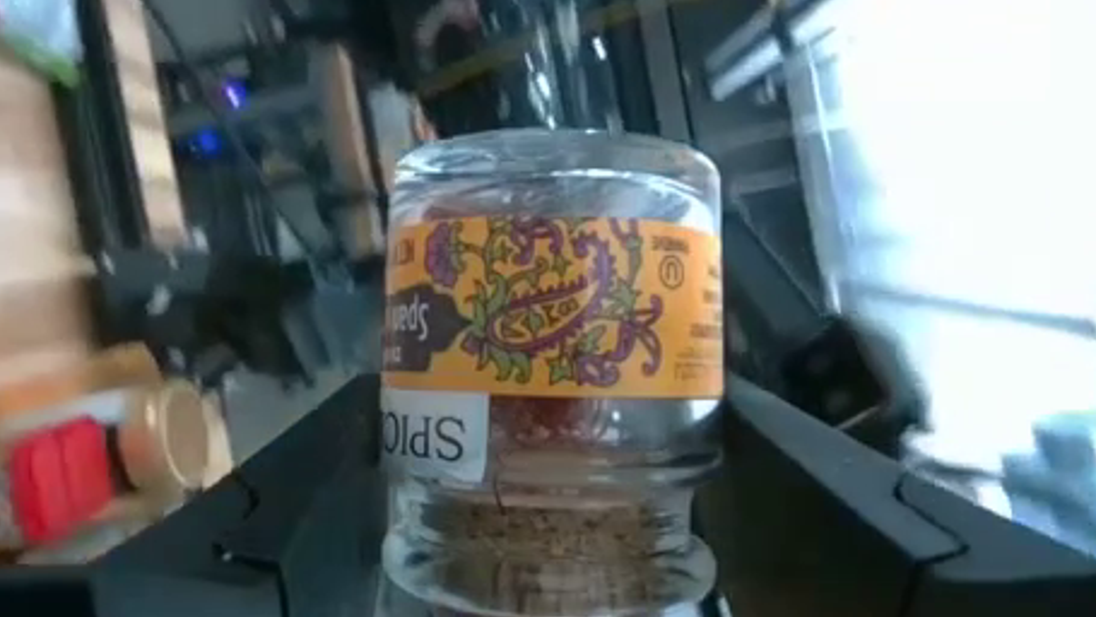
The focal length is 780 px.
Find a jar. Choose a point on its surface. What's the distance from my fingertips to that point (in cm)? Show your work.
Where the fingertips would meet: at (549, 409), depth ~ 11.0 cm
Jar: at (555, 285), depth ~ 8.4 cm
Ahead = object depth - fingertip depth = 8.4 - 11.0 = -2.6 cm
Right of the fingertips ~ -0.2 cm
Down from the fingertips ~ -1.8 cm
Straight-line distance = sqrt(ahead**2 + right**2 + down**2) = sqrt((-2.6)**2 + (-0.2)**2 + (-1.8)**2) = 3.2 cm
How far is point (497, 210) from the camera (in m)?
0.087
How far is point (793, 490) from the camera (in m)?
0.075
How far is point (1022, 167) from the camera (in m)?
2.968
